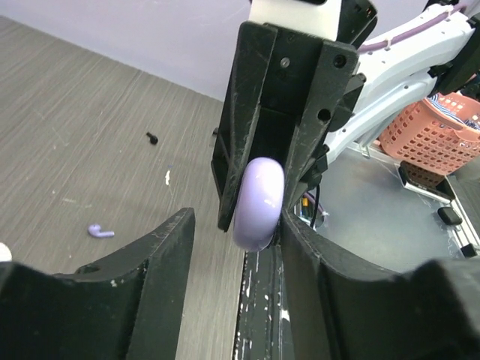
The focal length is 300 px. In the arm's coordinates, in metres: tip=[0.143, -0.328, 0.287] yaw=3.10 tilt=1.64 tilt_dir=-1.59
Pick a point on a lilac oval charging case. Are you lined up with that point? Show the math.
Lilac oval charging case: at (260, 194)
Going straight down, the gripper lands at: (235, 214)
Gap right in the picture ≈ 0.006 m
Gap up in the picture ≈ -0.001 m
Picture right, in the arm's axes = (cos(yaw), sin(yaw)) = (cos(3.10), sin(3.10)) = (-0.999, 0.042)
Picture up, in the arm's axes = (-sin(yaw), cos(yaw)) = (-0.042, -0.999)
Move = gap right * picture right + gap up * picture up = 0.006 * (-0.999, 0.042) + (-0.001) * (-0.042, -0.999) = (-0.006, 0.001) m
New position = tip + move = (0.143, -0.328) + (-0.006, 0.001) = (0.137, -0.327) m
Length of the move = sqrt((-0.006)^2 + 0.001^2) = 0.006 m
Lined up (within 0.02 m)? 0.006 < 0.02, so yes
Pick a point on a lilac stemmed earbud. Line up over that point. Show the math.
Lilac stemmed earbud: at (95, 232)
Going straight down, the gripper lands at: (235, 214)
Gap right in the picture ≈ -0.113 m
Gap up in the picture ≈ 0.127 m (as if seen from straight overhead; perspective puts the point's pixel below the landing spot)
Picture right, in the arm's axes = (cos(yaw), sin(yaw)) = (cos(3.10), sin(3.10)) = (-0.999, 0.042)
Picture up, in the arm's axes = (-sin(yaw), cos(yaw)) = (-0.042, -0.999)
Move = gap right * picture right + gap up * picture up = -0.113 * (-0.999, 0.042) + 0.127 * (-0.042, -0.999) = (0.108, -0.132) m
New position = tip + move = (0.143, -0.328) + (0.108, -0.132) = (0.251, -0.460) m
Length of the move = sqrt(0.108^2 + (-0.132)^2) = 0.171 m
Already lined up (within 0.02 m)? 0.171 >= 0.02, so no
